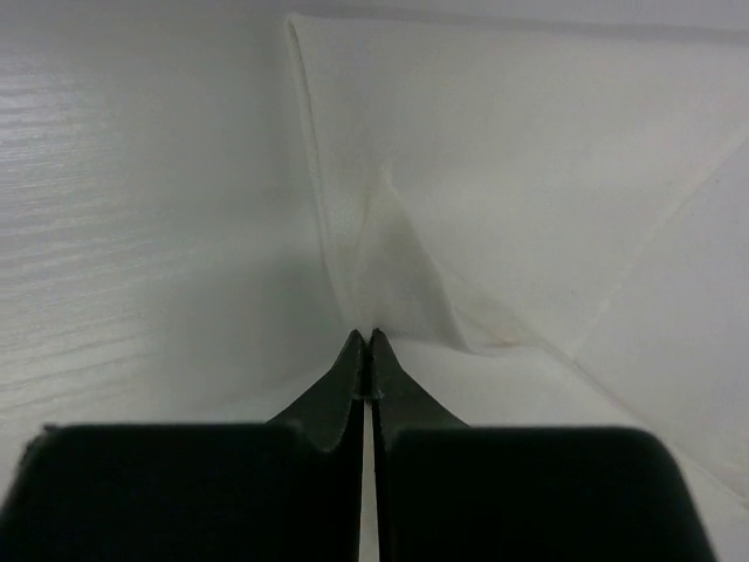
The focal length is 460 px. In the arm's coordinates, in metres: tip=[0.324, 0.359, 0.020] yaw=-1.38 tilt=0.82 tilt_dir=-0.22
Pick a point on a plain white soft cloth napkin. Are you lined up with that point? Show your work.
Plain white soft cloth napkin: pixel (521, 190)
Going straight down, the gripper lands at: (356, 339)
Offset right in the image ≈ 0.066 m
Offset up in the image ≈ 0.051 m
Image right, in the arm's axes = (cos(yaw), sin(yaw)) = (cos(-1.38), sin(-1.38)) = (0.190, -0.982)
Image up, in the arm's axes = (-sin(yaw), cos(yaw)) = (0.982, 0.190)
Move = offset right * image right + offset up * image up = 0.066 * (0.190, -0.982) + 0.051 * (0.982, 0.190) = (0.063, -0.055) m
Goal = tip + move = (0.324, 0.359) + (0.063, -0.055) = (0.387, 0.304) m
Length of the move = sqrt(0.063^2 + (-0.055)^2) = 0.084 m
Lined up (within 0.02 m)? 0.084 >= 0.02, so no
